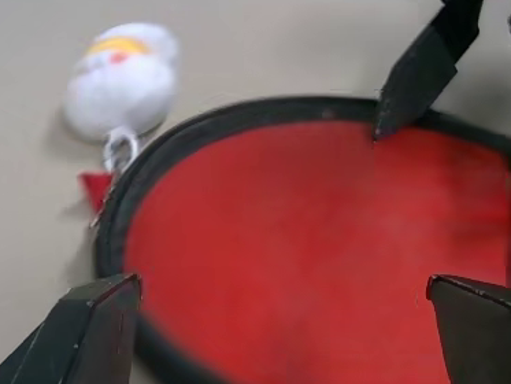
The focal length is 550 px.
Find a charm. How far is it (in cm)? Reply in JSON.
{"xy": [122, 78], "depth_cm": 25.1}
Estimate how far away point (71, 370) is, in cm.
6.7
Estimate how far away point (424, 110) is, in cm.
23.8
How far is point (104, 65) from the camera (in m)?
0.252
